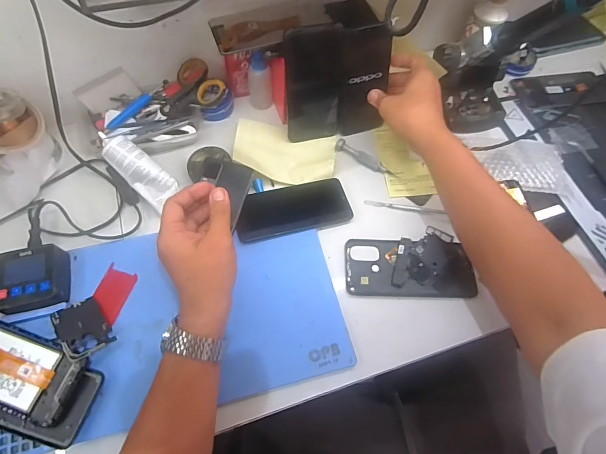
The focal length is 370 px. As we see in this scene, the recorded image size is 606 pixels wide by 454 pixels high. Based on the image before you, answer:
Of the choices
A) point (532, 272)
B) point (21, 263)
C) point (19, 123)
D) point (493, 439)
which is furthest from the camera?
point (493, 439)

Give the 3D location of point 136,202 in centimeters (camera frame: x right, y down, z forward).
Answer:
(-22.6, -3.3, 49.8)

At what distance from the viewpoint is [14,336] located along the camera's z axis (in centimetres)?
39.0

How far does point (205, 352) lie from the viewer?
1.163 ft

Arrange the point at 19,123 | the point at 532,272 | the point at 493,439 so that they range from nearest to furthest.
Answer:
the point at 532,272 < the point at 19,123 < the point at 493,439

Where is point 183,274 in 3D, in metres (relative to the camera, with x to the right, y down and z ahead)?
(-0.117, 0.046, 0.359)

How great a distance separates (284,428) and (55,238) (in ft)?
1.402

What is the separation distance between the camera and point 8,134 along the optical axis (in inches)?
18.67

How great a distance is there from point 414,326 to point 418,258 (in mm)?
88

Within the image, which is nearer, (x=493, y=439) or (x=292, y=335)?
(x=292, y=335)

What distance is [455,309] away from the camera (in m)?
0.464

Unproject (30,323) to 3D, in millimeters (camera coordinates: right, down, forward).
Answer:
(-304, 108, 411)

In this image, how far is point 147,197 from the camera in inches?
19.34

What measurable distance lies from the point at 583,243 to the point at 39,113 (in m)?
0.761

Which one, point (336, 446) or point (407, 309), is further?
point (336, 446)

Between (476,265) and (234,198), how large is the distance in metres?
0.313

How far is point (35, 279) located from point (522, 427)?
0.695m

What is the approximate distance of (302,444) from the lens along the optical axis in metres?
0.566

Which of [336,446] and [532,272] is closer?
[532,272]

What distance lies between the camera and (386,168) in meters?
0.549

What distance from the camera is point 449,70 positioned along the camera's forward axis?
552 millimetres

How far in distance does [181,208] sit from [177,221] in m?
0.019

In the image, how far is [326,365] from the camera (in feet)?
1.388
